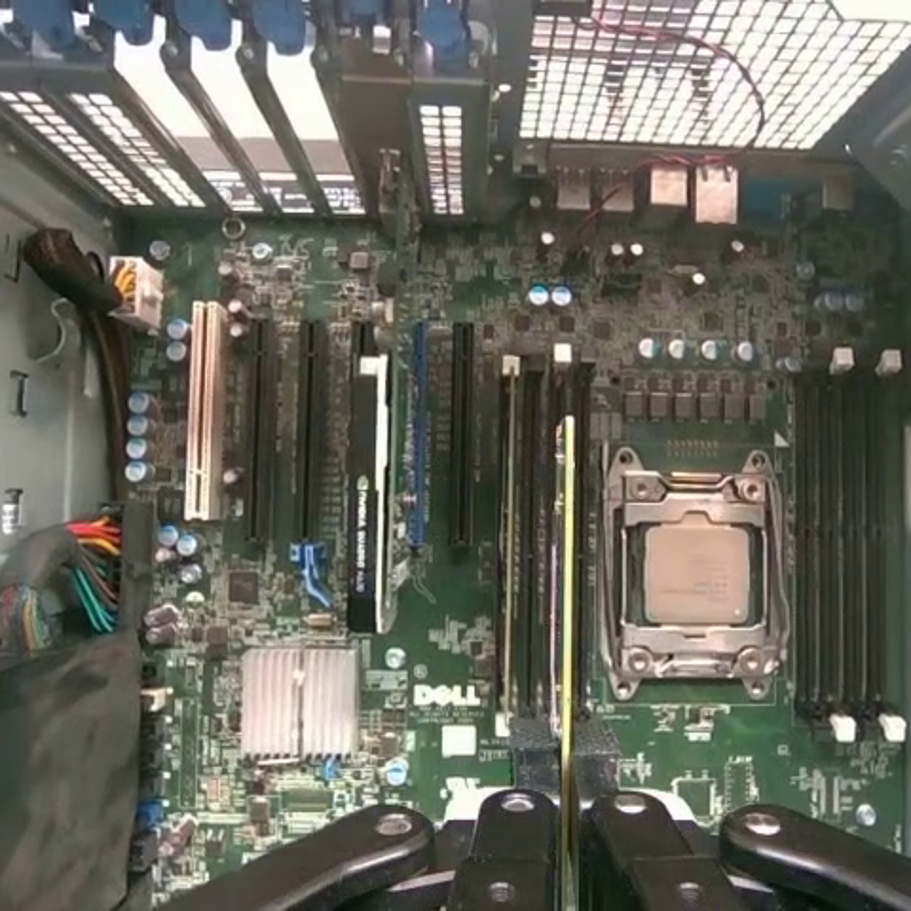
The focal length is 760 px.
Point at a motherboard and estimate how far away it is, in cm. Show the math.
Pixel: (479, 483)
Edge pixels: (157, 561), (890, 521)
Apparent size = √((890 - 157)² + (561 - 521)²) = 734 px
Actual size ≈ 29.8 cm
Distance from the camera = focal length × actual size / apparent size = 760 × 29.8 / 734 = 30.9 cm
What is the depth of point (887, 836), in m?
0.309
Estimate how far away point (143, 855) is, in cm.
28.7
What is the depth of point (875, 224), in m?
0.323
